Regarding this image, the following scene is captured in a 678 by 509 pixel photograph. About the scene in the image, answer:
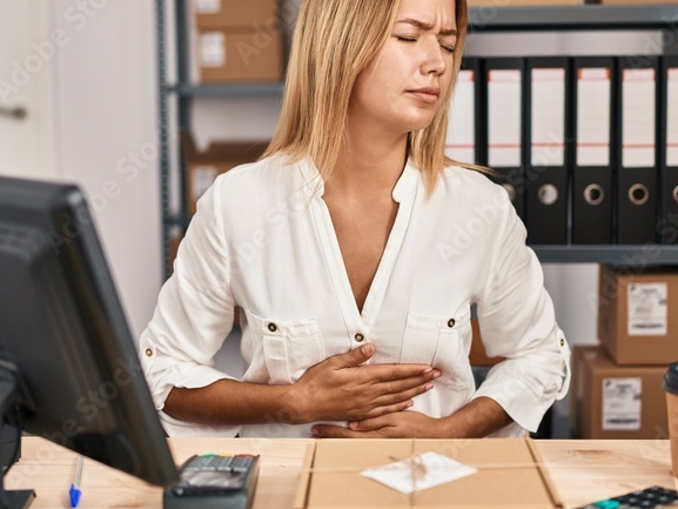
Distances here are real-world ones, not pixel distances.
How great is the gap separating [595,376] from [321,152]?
2.94 ft

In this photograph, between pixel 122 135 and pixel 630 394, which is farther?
pixel 122 135

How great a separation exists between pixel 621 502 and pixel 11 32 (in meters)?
2.60

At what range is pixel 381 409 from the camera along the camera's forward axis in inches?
51.8

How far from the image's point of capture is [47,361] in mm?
816

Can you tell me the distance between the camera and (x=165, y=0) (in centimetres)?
279

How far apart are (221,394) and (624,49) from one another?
1517 mm

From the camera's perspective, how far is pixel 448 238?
146 centimetres

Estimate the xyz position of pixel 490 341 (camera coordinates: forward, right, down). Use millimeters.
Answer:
(1483, 242, 138)

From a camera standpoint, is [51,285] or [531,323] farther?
[531,323]

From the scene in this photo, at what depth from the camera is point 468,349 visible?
1489 mm

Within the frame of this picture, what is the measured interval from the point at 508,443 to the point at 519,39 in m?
1.68

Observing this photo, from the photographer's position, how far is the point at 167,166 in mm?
2710

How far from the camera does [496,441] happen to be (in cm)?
98

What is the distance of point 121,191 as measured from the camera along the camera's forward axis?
9.63 feet

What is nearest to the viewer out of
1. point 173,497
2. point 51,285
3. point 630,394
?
point 51,285

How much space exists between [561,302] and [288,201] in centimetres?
125

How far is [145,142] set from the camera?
292 centimetres

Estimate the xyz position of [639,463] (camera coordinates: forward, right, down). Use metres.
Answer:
(1.05, 0.34, 0.24)

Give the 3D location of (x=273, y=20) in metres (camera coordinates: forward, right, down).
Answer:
(2.52, -0.18, -0.63)

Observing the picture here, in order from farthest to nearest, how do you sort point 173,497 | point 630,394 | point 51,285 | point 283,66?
point 283,66 > point 630,394 > point 173,497 > point 51,285

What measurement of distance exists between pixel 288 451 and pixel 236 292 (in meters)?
0.40

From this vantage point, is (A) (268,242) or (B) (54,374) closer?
(B) (54,374)
